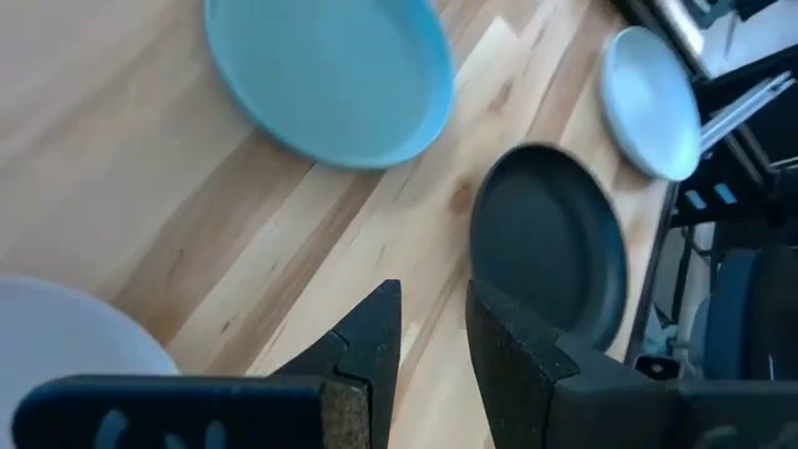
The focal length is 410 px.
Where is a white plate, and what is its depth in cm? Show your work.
Pixel: (646, 92)
Edges: (624, 30), (674, 180)
Apparent span = √((674 − 624)² + (180 − 30)²) = 158 px
True span ≈ 19.5 cm
Distance from the camera = focal length × true span / apparent span = 410 × 19.5 / 158 = 50.6 cm
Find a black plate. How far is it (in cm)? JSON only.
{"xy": [546, 241], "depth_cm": 37.6}
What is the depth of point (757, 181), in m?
0.650
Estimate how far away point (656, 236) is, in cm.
48.5
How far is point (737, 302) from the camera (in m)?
1.309
